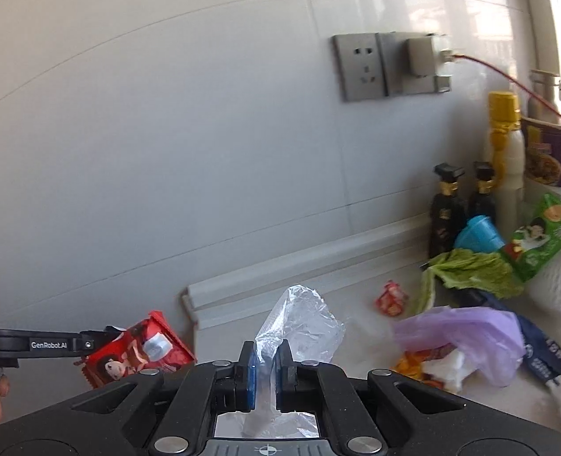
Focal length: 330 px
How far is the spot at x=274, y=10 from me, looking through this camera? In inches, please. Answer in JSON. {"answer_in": 13.4}
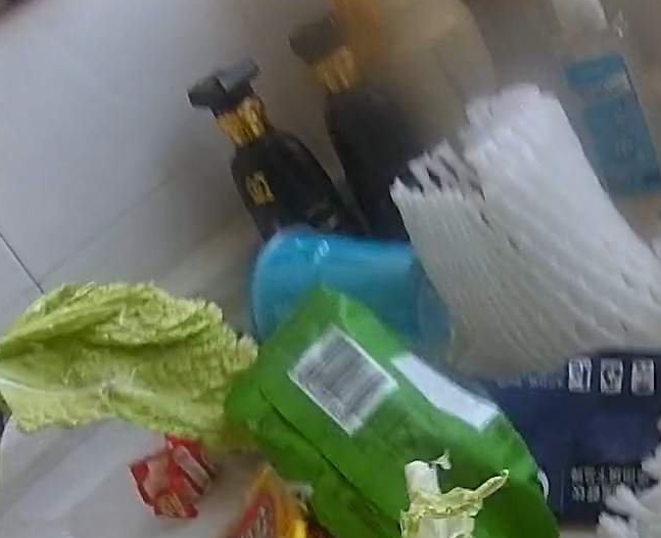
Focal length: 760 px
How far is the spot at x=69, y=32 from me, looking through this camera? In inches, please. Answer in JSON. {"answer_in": 16.2}
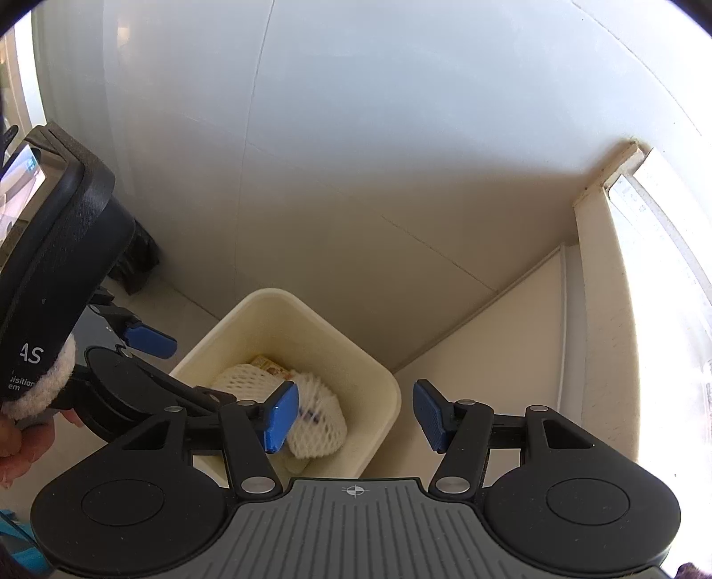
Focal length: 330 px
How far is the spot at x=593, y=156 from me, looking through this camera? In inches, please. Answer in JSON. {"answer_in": 7.6}
